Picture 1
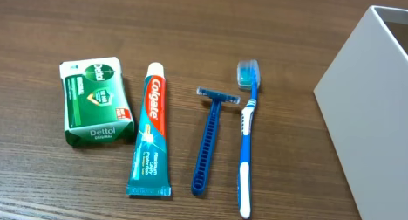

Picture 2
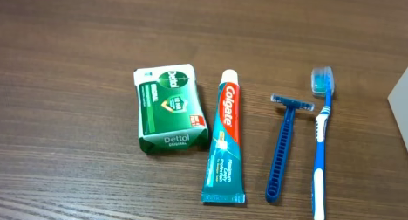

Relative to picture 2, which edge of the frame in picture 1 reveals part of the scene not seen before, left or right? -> right
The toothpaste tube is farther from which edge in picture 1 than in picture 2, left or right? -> right
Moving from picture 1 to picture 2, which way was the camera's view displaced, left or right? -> left
